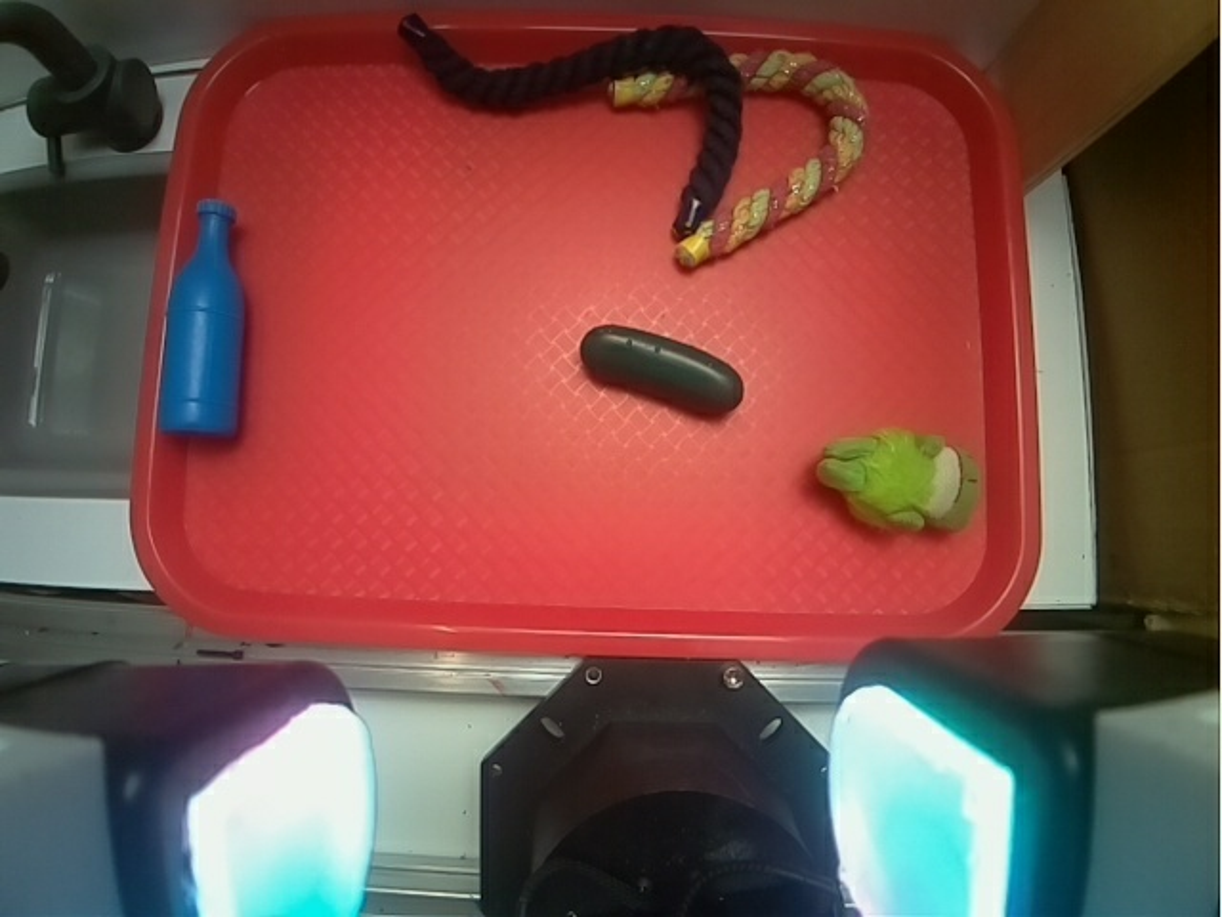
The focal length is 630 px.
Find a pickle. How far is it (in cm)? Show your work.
Location: (663, 369)
Edge pixels: (580, 342), (741, 397)
Size in the image = sqrt((741 - 580)**2 + (397 - 342)**2) = 170 px
Actual size ~ 7.6 cm
Depth = focal length * actual size / size in the image = 630 * 7.6 / 170 = 28.2 cm
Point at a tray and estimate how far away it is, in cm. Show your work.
Location: (480, 556)
Edge pixels: (150, 323), (1030, 349)
Size in the image = sqrt((1030 - 150)**2 + (349 - 323)**2) = 880 px
Actual size ~ 41.6 cm
Depth = focal length * actual size / size in the image = 630 * 41.6 / 880 = 29.8 cm
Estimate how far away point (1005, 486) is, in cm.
28.7
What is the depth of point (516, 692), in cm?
28.9
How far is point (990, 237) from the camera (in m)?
0.300
